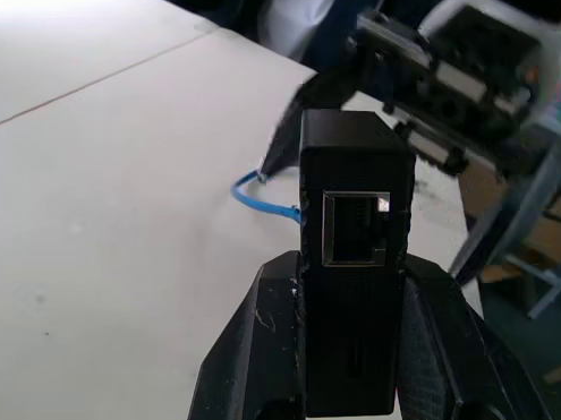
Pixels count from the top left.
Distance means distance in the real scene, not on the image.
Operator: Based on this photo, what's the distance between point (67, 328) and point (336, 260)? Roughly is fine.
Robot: 19 centimeters
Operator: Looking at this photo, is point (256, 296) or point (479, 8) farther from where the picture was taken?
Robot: point (479, 8)
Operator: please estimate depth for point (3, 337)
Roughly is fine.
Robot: 21 centimeters
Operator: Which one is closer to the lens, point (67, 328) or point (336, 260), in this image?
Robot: point (336, 260)
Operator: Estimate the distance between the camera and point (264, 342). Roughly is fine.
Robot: 7 centimeters
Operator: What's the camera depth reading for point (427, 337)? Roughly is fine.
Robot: 7 centimeters
